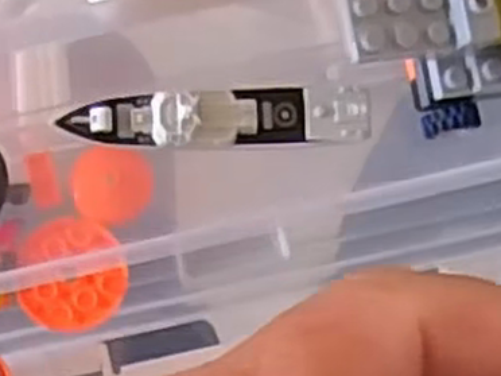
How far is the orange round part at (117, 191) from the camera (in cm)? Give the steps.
Edge pixels: (70, 186), (154, 186)
Physical span ~ 2.4 cm
Apparent span = 154 - 70 = 84 px
Focal length ~ 1020 px
Distance from the camera = focal length * physical span / apparent span = 1020 * 2.4 / 84 = 29.1 cm
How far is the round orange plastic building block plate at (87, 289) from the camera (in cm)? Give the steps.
Edge pixels: (72, 216), (72, 333)
Physical span ~ 3.3 cm
Apparent span = 333 - 216 = 117 px
Distance from the camera = focal length * physical span / apparent span = 1020 * 3.3 / 117 = 28.8 cm
